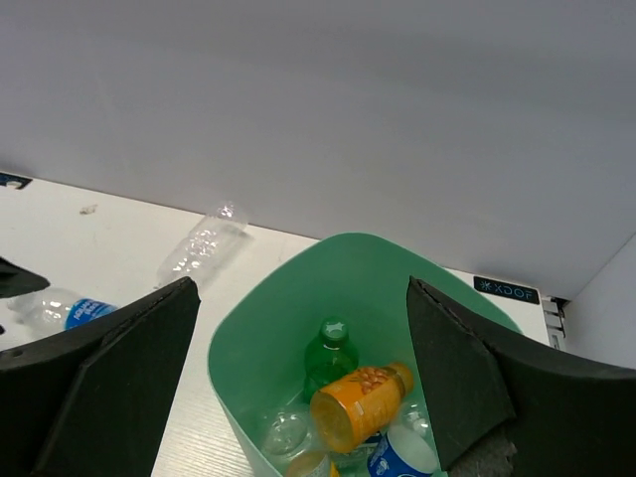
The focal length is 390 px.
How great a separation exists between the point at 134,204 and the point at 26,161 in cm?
23.0

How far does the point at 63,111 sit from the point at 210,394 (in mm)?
521

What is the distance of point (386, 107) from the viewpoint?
0.511 metres

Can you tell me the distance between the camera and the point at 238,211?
69.6cm

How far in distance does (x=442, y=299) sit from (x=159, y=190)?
2.278ft

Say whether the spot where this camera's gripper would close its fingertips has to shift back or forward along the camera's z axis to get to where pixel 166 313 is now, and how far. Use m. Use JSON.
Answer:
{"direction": "back", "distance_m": 0.028}

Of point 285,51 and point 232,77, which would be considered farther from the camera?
point 232,77

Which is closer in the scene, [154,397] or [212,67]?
[154,397]

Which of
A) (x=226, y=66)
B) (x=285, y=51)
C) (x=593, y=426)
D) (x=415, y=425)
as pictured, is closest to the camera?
(x=593, y=426)

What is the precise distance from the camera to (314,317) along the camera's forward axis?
0.418 meters

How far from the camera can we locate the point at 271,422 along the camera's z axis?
45.8 centimetres

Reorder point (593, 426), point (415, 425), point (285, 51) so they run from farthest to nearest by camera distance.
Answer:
point (285, 51) → point (415, 425) → point (593, 426)

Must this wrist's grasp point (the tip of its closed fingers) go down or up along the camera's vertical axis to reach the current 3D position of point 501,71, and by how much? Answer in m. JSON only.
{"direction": "up", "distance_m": 0.218}

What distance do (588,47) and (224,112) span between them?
0.458 metres

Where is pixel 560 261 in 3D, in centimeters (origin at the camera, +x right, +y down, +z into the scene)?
(39.2, 2.8, 62.3)

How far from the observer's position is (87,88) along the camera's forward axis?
0.598 meters

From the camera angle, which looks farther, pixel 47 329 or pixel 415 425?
pixel 47 329

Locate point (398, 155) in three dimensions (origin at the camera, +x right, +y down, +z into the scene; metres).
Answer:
(0.115, -0.127, 0.556)

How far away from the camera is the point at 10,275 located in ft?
1.326

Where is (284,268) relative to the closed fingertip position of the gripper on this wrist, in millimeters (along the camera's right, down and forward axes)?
(-23, 5, 193)

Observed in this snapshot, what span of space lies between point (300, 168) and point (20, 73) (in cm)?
46.6

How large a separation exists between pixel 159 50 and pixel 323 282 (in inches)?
15.76

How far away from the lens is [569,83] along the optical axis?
44.1 cm

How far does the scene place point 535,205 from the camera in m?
0.561

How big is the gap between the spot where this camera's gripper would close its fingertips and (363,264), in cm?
24.6

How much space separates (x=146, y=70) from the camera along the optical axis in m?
0.551

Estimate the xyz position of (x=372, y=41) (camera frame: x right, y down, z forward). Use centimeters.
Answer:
(6.4, -24.1, 45.8)
